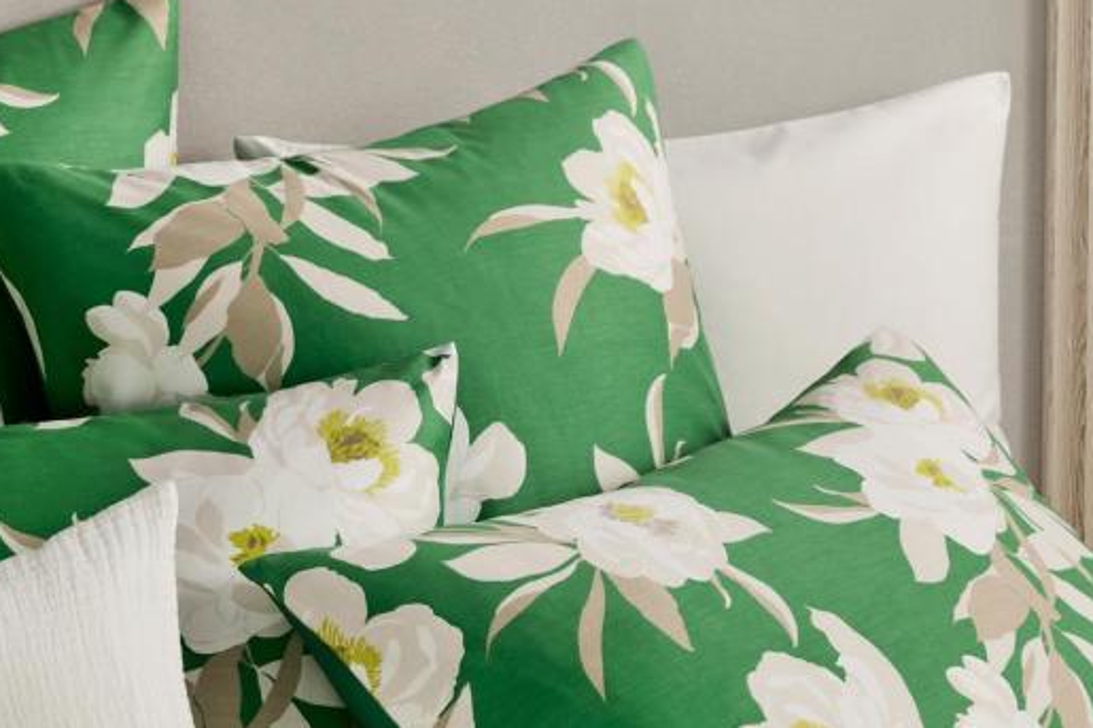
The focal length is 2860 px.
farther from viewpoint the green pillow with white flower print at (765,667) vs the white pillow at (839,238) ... white pillow
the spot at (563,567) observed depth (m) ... 2.15
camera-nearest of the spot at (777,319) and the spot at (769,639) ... spot at (769,639)
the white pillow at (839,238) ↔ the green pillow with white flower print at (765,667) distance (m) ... 0.88
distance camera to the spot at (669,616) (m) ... 2.13
